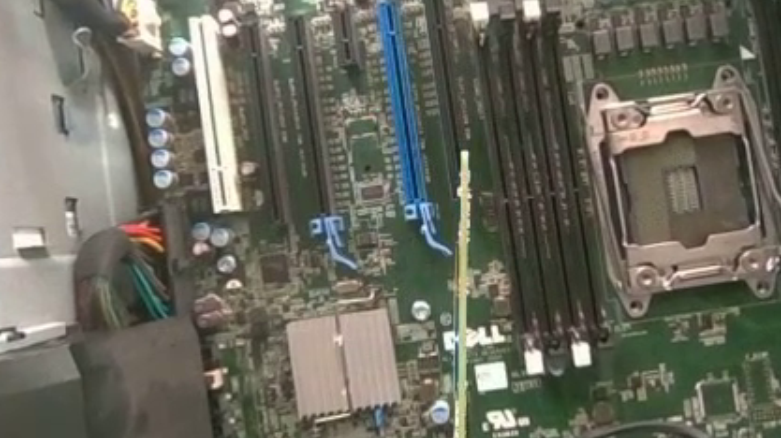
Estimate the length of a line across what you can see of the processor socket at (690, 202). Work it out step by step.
Real size ≈ 8.3 cm
Edge pixels: (674, 96), (703, 285)
Apparent size = √((703 − 674)² + (285 − 96)²) = 191 px
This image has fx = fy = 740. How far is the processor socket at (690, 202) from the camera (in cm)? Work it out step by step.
Distance from the camera = focal length × real size / apparent size = 740 × 8.3 / 191 = 32.2 cm
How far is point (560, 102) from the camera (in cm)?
32.4
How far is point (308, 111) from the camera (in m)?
0.327
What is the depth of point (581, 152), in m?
0.324
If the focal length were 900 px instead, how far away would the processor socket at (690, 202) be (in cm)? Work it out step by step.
Distance from the camera = focal length × real size / apparent size = 900 × 8.3 / 191 = 39.1 cm
